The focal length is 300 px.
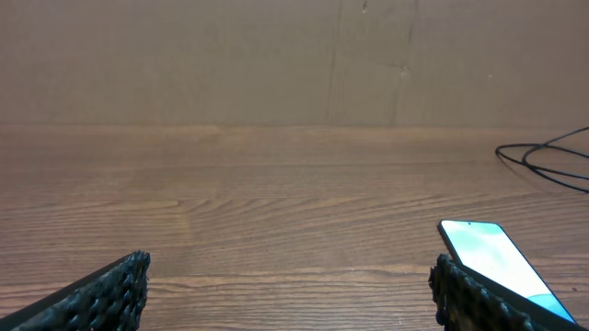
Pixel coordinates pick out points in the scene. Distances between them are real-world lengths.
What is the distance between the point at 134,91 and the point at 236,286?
439mm

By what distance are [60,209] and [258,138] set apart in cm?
31.0

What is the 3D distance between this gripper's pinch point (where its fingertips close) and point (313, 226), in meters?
0.267

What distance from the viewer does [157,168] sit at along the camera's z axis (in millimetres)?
447

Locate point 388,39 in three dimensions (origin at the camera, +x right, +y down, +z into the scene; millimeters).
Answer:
(176, -240, 559)

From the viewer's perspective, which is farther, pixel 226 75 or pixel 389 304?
pixel 226 75

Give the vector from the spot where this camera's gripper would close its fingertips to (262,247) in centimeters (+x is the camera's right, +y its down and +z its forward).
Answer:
(-3.4, 5.5, 23.0)

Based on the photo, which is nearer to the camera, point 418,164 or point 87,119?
point 418,164

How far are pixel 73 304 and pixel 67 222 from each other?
1.154 ft

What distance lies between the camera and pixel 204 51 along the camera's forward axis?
53.1cm

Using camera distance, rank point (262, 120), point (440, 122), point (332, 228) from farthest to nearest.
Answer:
point (440, 122), point (262, 120), point (332, 228)

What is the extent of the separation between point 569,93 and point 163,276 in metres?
0.871

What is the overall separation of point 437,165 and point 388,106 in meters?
0.177

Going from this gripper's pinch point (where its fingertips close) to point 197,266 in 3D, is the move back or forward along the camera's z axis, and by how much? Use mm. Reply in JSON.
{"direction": "forward", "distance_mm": 204}

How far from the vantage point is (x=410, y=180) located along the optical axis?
45.8 centimetres

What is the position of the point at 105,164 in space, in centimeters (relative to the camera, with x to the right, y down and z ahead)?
(-28.9, -0.4, 45.2)

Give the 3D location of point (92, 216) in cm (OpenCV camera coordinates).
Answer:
(-24.1, 6.0, 35.2)

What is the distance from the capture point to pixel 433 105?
63.6cm

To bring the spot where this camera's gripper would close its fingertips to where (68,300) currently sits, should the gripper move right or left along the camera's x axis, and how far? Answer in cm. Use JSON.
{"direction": "left", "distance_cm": 4.9}

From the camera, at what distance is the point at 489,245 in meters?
0.333

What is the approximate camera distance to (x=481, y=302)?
7.4 cm

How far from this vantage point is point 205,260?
0.306 metres

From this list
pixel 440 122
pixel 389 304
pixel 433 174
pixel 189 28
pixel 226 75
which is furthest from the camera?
pixel 440 122

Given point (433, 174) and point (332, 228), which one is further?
point (433, 174)

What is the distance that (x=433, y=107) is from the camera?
63.8 cm

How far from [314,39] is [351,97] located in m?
0.137

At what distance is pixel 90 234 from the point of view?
328 millimetres
